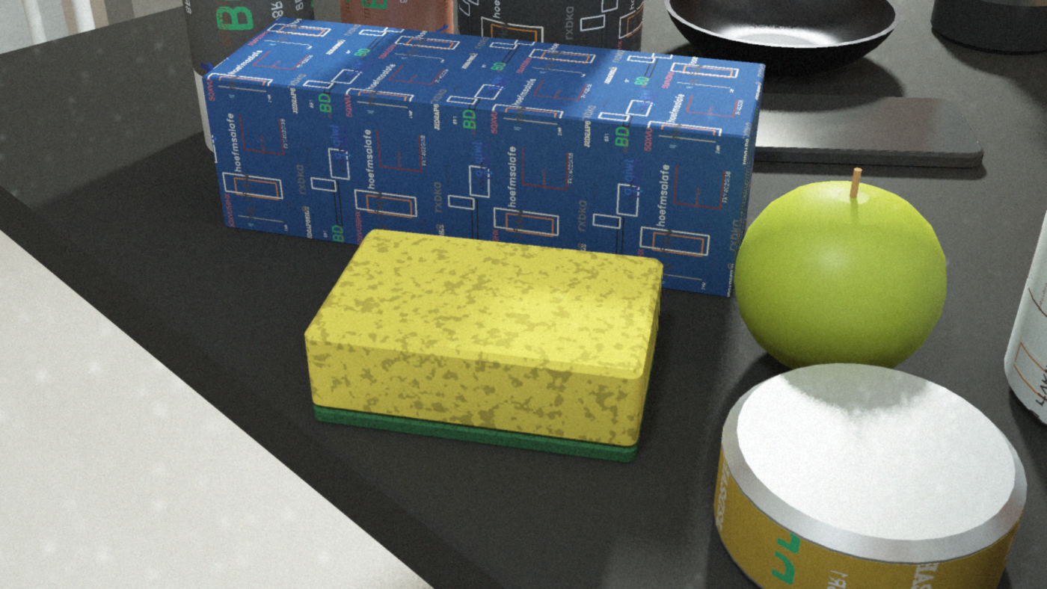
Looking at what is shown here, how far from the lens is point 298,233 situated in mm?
496

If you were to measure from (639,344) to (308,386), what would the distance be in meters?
0.12

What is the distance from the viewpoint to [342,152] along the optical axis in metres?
0.47

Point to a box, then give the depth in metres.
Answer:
(487,143), 0.448 metres

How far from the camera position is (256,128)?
472 mm

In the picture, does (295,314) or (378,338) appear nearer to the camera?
(378,338)

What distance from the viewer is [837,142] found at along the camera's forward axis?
0.56m

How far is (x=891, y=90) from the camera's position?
0.63m

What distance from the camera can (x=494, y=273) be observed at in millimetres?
403

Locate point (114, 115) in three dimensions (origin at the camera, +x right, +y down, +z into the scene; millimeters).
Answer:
(-215, -94, 603)

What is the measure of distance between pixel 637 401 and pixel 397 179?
0.16 meters

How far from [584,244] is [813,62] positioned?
0.739 ft

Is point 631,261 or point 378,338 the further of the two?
point 631,261

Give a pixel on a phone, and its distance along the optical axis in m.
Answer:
[864,131], 0.569 m

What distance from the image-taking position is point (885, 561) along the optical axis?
29.8 centimetres

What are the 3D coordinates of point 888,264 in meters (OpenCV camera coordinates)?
(0.118, -0.010, 0.372)

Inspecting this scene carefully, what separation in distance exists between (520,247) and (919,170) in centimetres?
23.6

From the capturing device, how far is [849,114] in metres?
0.59

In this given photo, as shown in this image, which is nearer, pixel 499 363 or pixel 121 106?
pixel 499 363
